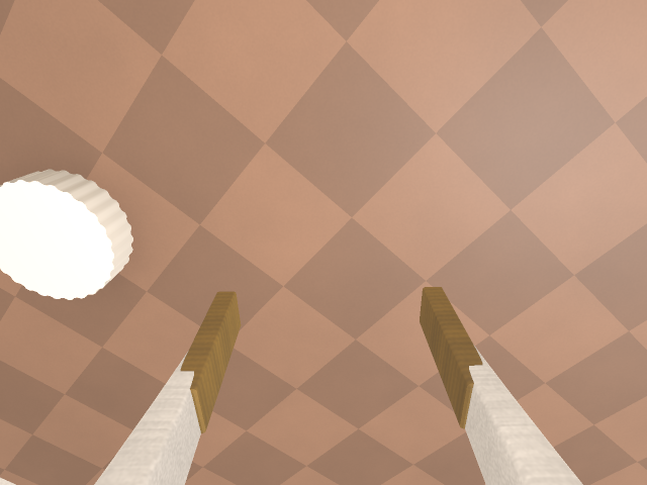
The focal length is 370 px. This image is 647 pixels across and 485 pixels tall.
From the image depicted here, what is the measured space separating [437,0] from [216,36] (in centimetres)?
6.9

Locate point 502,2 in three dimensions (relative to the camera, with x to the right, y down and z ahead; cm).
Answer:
(5.4, -7.2, 11.0)

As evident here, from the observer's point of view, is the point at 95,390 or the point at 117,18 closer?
the point at 117,18

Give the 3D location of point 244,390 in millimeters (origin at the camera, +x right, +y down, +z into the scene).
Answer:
(-40, 74, 183)

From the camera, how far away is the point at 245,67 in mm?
120

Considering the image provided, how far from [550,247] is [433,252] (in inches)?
1.80

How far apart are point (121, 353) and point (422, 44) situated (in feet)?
0.596

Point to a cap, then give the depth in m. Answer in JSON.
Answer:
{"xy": [62, 234], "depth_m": 0.132}

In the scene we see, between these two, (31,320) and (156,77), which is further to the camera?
(31,320)

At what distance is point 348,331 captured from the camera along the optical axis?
0.165 metres

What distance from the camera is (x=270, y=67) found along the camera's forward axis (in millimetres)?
119

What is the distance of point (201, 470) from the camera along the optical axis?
0.212 metres

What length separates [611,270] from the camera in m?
0.148

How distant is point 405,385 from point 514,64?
142mm

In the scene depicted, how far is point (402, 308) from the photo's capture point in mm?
159

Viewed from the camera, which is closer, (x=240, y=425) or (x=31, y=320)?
(x=31, y=320)

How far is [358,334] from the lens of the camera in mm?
166

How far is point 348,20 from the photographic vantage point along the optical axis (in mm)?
113
